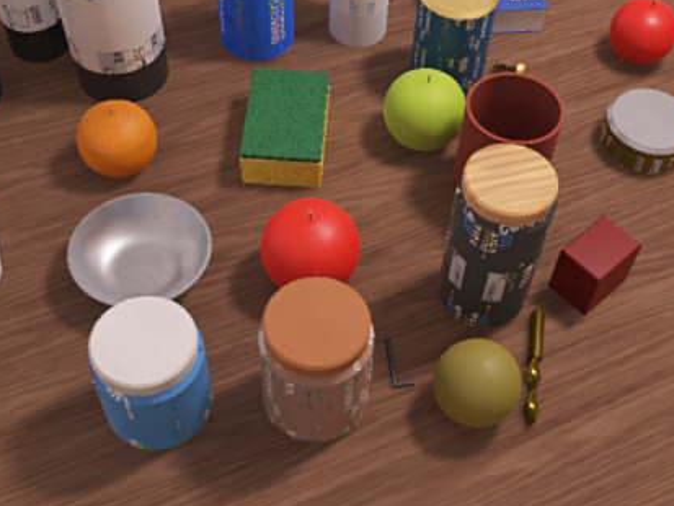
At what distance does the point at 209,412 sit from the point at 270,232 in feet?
0.484

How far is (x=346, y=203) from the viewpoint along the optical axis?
0.865 metres

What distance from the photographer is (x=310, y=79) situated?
0.899m

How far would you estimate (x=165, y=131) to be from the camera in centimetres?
91.1

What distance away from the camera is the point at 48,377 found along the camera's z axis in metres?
0.756

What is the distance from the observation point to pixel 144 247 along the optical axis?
2.711 feet

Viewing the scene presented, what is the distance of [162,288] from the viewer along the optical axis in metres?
0.802

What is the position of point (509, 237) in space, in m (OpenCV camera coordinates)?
(0.124, -0.011, 0.684)

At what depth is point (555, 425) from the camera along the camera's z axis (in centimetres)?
74.1

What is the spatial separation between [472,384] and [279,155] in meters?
0.278

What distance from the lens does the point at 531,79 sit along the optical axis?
2.706 ft

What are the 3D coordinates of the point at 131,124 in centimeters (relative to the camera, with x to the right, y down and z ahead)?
(-17.7, -11.1, 83.4)

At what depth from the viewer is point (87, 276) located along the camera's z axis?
2.596 feet

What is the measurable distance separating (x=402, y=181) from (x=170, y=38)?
29.6cm

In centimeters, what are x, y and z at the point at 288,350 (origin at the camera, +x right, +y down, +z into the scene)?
(-3.3, 6.5, 64.5)
